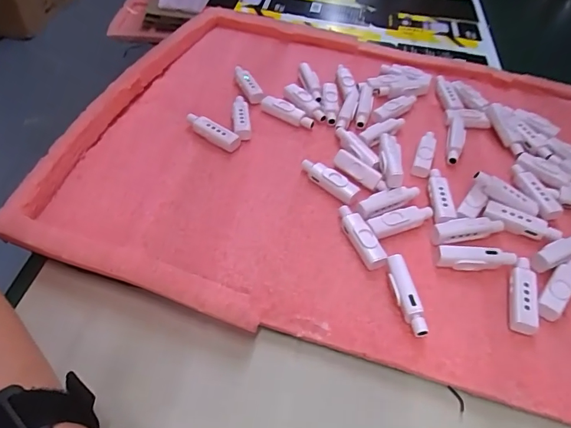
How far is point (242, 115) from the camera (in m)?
0.390
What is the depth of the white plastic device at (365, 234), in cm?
31.5
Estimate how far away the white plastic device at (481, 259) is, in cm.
30.7
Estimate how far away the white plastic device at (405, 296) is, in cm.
28.3
